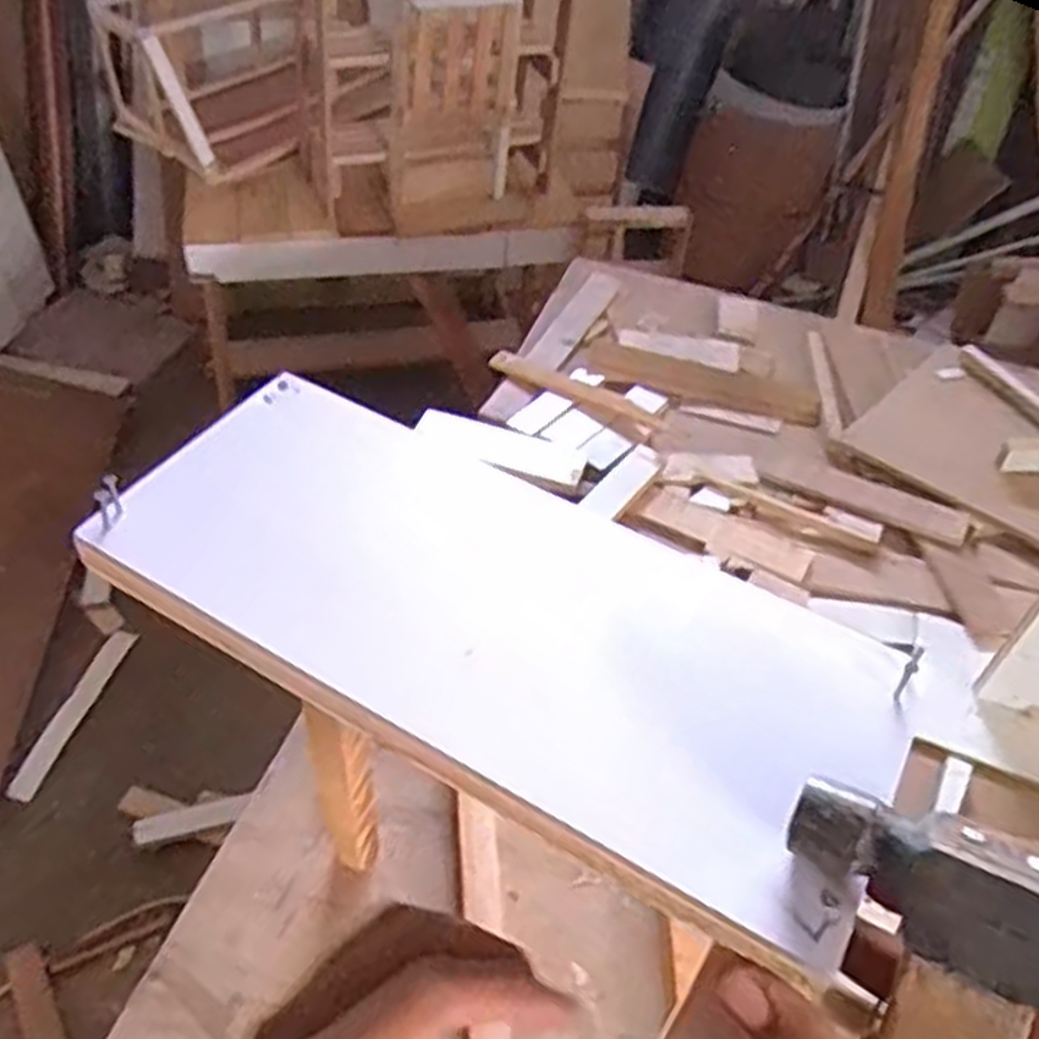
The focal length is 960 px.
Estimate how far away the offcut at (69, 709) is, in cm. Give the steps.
Opposite edges: (126, 630), (12, 802)
Physical span ≈ 35.8 cm
Span in pixels = √((126 - 12)² + (802 - 630)²) = 206 px
Distance = focal length × physical span / span in pixels = 960 × 35.8 / 206 = 166.8 cm
